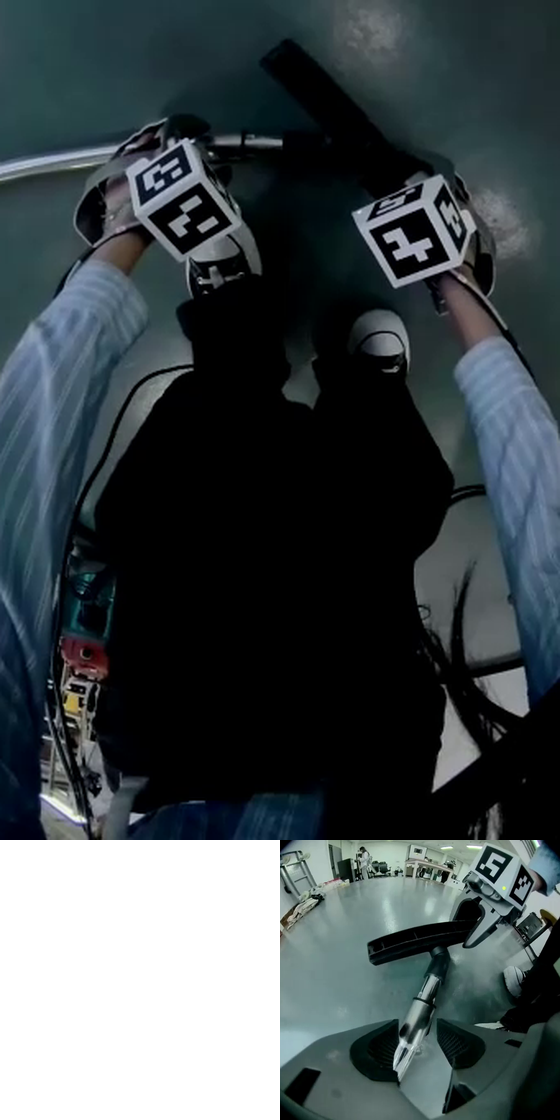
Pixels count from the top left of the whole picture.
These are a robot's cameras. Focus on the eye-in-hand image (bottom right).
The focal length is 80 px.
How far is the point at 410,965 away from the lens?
0.175 meters

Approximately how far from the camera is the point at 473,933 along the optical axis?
12.5cm

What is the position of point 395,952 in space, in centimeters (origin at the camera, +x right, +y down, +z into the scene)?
(-4.3, -4.8, 13.5)

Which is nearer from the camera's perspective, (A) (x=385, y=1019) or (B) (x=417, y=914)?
(A) (x=385, y=1019)

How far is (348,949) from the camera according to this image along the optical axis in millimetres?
160

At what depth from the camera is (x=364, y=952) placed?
0.165 meters

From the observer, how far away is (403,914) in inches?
9.80

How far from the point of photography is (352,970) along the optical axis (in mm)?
147

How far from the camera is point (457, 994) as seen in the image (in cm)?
17.6

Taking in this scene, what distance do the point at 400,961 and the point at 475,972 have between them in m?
0.202

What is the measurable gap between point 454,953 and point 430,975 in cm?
12.9

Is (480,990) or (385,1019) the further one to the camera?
(480,990)

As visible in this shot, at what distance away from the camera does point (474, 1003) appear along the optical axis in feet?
0.581

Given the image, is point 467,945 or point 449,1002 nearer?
point 467,945

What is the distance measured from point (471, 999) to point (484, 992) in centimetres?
5.4

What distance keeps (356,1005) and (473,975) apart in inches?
11.13

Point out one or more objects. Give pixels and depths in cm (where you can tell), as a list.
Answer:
- shiny metal wand (424, 1003): 11.6 cm
- ladder cart (296, 873)

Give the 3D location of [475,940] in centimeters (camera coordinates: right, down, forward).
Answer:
(10.1, -7.1, 12.6)
